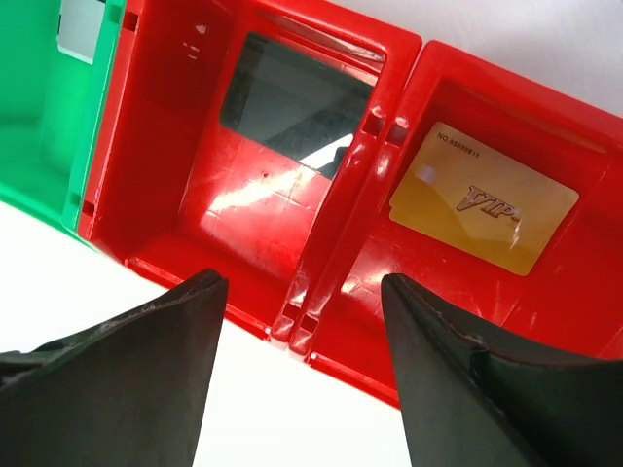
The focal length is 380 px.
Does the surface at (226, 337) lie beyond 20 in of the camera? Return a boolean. False
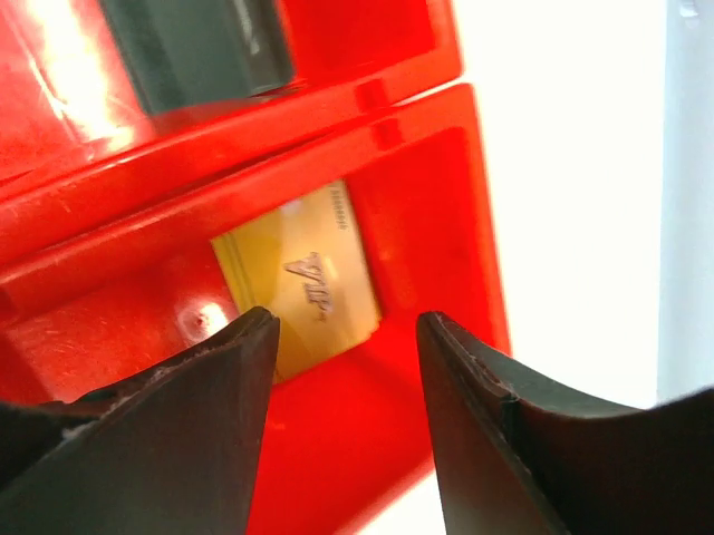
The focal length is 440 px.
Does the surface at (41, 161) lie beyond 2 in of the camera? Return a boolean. True
